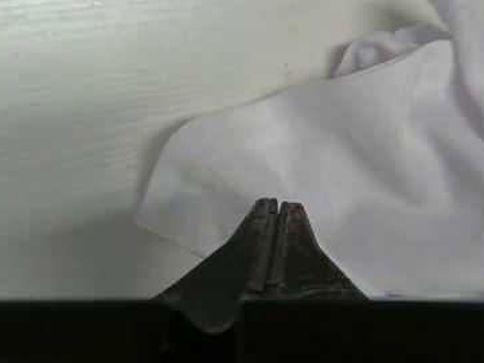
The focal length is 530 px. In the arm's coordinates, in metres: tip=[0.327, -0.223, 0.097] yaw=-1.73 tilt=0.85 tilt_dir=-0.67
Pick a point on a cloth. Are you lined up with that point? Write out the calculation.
Cloth: at (457, 170)
Where the gripper would land if lowered straight down: (203, 171)
Gap right in the picture ≈ 0.079 m
Gap up in the picture ≈ 0.002 m
Picture right, in the arm's axes = (cos(yaw), sin(yaw)) = (cos(-1.73), sin(-1.73)) = (-0.159, -0.987)
Picture up, in the arm's axes = (-sin(yaw), cos(yaw)) = (0.987, -0.159)
Move = gap right * picture right + gap up * picture up = 0.079 * (-0.159, -0.987) + 0.002 * (0.987, -0.159) = (-0.011, -0.078) m
Target = tip + move = (0.327, -0.223) + (-0.011, -0.078) = (0.316, -0.301) m
Distance to move = sqrt((-0.011)^2 + (-0.078)^2) = 0.079 m
Lined up (within 0.02 m)? 0.079 >= 0.02, so no
